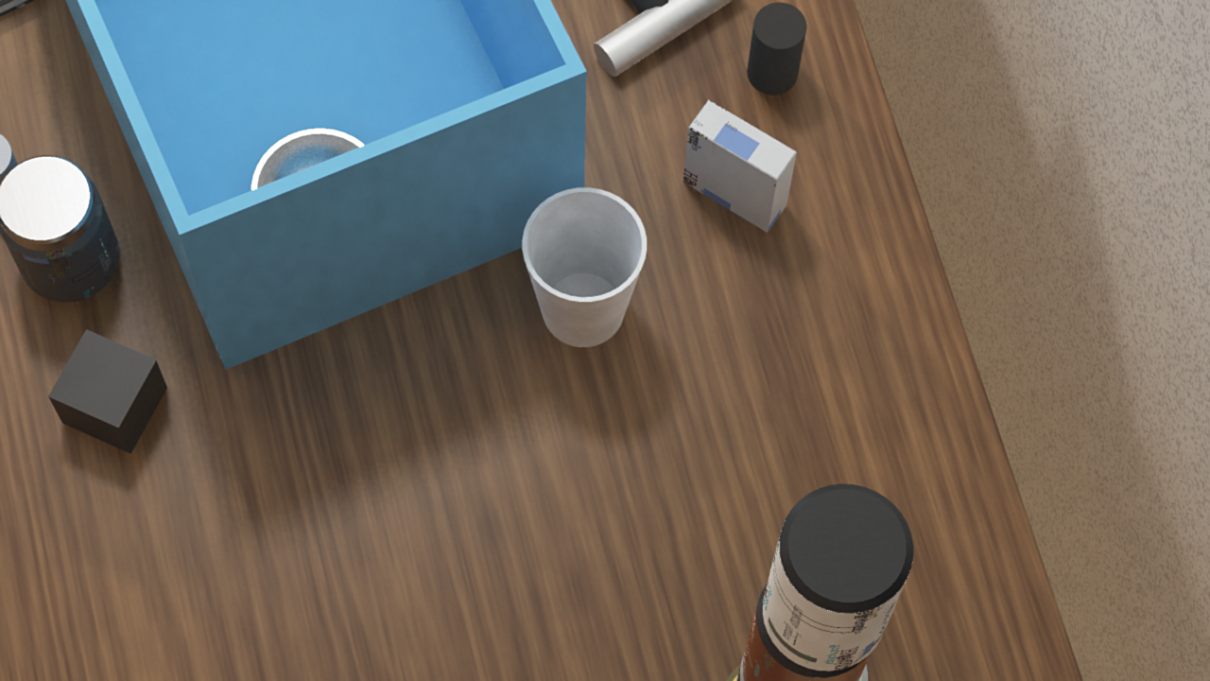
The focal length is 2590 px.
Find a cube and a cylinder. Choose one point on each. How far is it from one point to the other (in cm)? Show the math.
Cube: pixel (108, 391), depth ≈ 165.0 cm
Cylinder: pixel (776, 48), depth ≈ 172.9 cm
Offset across the image ≈ 48.7 cm
Depth offset = 172.9 - 165.0 = 7.9 cm
Straight-line distance = sqrt(offset across the image^2 + depth offset^2) = sqrt(48.7^2 + 7.9^2) = 49.3 cm
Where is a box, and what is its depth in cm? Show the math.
Position in the image: (738, 165)
Edges: (688, 136), (788, 195)
Span in pixels = sqrt((788 - 688)^2 + (195 - 136)^2) = 116 px
True span ≈ 7.9 cm
Distance = focal length * true span / span in pixels = 2590 * 7.9 / 116 = 176.4 cm
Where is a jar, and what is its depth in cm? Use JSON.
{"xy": [57, 229], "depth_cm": 164.0}
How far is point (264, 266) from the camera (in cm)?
159.5
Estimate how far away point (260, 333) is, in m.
1.683
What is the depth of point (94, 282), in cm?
170.8
